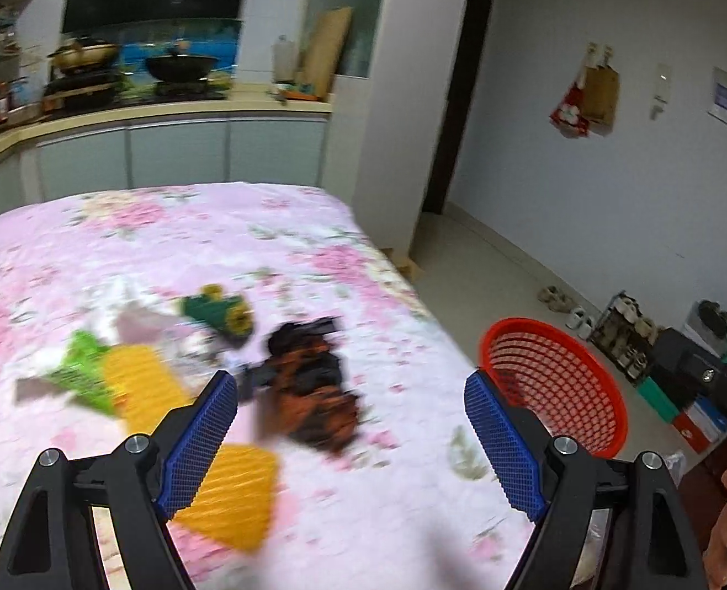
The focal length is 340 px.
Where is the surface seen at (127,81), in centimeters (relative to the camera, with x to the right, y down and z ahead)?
(-107.8, -98.5, 104.8)

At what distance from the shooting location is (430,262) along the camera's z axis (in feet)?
6.18

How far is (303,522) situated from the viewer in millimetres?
159

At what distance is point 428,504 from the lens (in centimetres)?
18.1

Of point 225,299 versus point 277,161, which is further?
point 277,161

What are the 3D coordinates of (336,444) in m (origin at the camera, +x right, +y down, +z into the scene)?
(-0.017, 0.098, 0.206)

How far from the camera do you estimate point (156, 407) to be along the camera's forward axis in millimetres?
164

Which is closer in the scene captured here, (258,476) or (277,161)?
(258,476)

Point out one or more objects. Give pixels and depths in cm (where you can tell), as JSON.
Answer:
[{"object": "dark brown crumpled wrapper", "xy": [313, 385], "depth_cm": 19.7}, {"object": "kitchen counter", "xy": [128, 115], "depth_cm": 79.9}, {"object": "green wrapper", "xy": [84, 369], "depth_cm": 16.8}, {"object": "red mesh basket", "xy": [553, 363]}, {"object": "pink floral cloth", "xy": [173, 242], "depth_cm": 35.9}]

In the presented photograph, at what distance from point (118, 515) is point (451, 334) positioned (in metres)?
1.44

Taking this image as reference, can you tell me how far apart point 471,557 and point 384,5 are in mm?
1202

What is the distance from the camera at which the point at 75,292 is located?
255 millimetres

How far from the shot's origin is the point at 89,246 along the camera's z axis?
12.39 inches

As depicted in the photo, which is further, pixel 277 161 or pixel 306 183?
pixel 306 183

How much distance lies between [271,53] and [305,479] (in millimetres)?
1794

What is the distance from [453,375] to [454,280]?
5.156ft

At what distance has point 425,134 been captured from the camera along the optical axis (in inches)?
43.85

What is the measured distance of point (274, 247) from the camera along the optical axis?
15.13 inches
